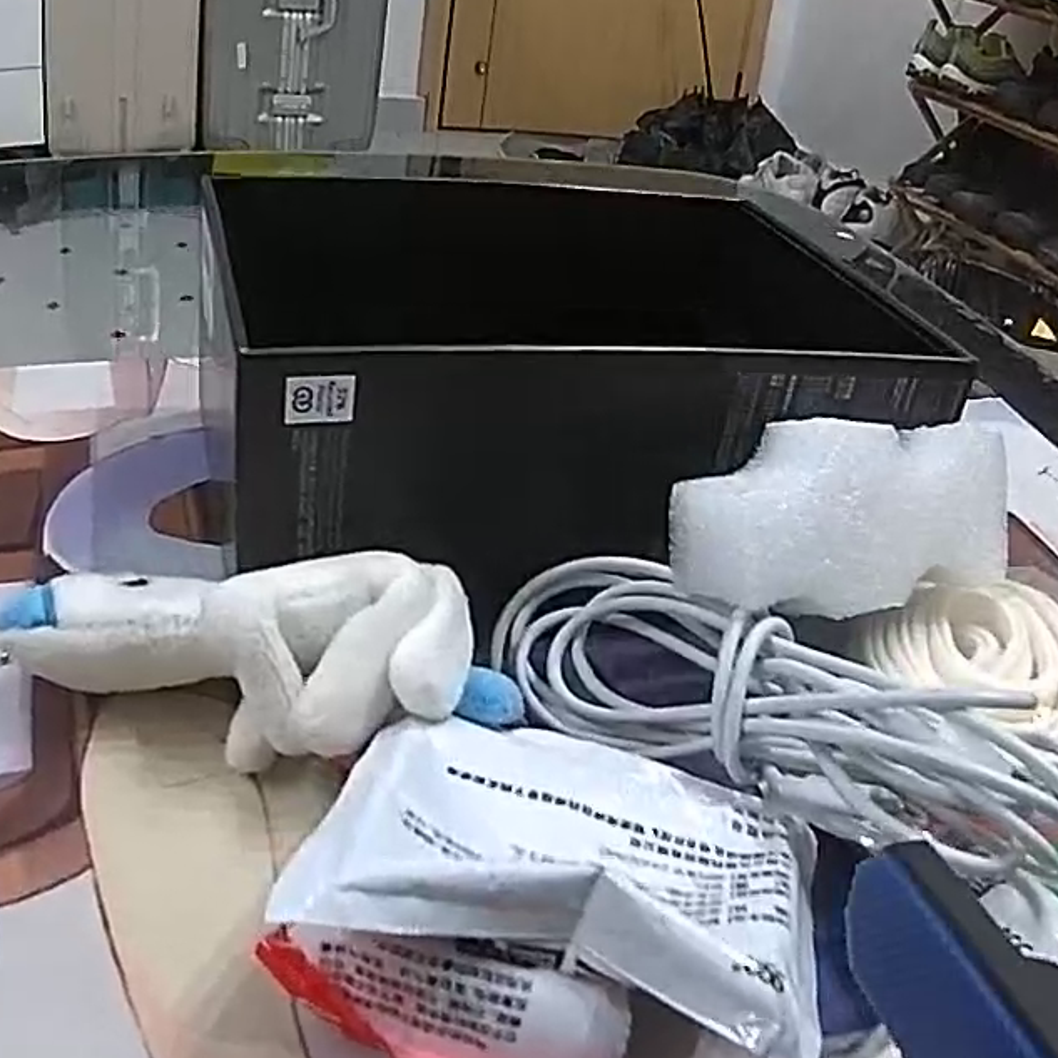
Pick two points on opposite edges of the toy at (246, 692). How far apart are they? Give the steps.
Physical span ≈ 3.8 cm
Edge pixels: (237, 575), (252, 770)
Apparent span = √((252 - 237)² + (770 - 575)²) = 196 px
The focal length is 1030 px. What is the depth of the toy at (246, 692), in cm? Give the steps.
Depth = focal length · physical span / apparent span = 1030 · 3.8 / 196 = 20.0 cm
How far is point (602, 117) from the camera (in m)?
2.495
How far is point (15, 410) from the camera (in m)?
0.301
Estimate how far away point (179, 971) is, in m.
0.159
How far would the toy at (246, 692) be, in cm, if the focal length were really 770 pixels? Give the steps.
Depth = focal length · physical span / apparent span = 770 · 3.8 / 196 = 14.9 cm
